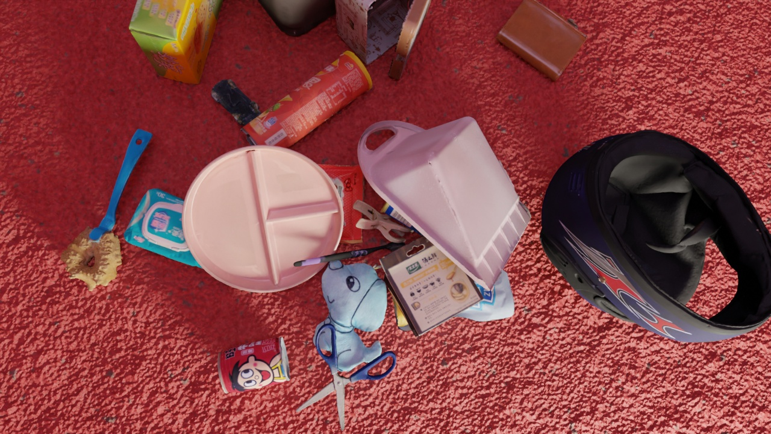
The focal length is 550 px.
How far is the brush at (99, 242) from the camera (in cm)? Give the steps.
Edges: (151, 134), (69, 273)
Actual size across the view ≈ 24.4 cm
Size in the image = sqrt((151 - 69)^2 + (273 - 134)^2) = 161 px
Distance from the camera = focal length * actual size / size in the image = 550 * 24.4 / 161 = 83.4 cm
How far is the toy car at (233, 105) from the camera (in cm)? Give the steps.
Edges: (216, 83), (253, 119)
Actual size across the view ≈ 8.2 cm
Size in the image = sqrt((253 - 216)^2 + (119 - 83)^2) = 52 px
Distance from the camera = focal length * actual size / size in the image = 550 * 8.2 / 52 = 86.7 cm
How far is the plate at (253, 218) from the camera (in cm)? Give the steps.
Edges: (182, 218), (344, 218)
Actual size across the view ≈ 23.7 cm
Size in the image = 344 - 182 = 162 px
Distance from the camera = focal length * actual size / size in the image = 550 * 23.7 / 162 = 80.5 cm
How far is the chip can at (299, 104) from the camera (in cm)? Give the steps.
Edges: (251, 144), (362, 63)
Actual size across the view ≈ 22.1 cm
Size in the image = sqrt((362 - 251)^2 + (144 - 63)^2) = 137 px
Distance from the camera = focal length * actual size / size in the image = 550 * 22.1 / 137 = 88.7 cm
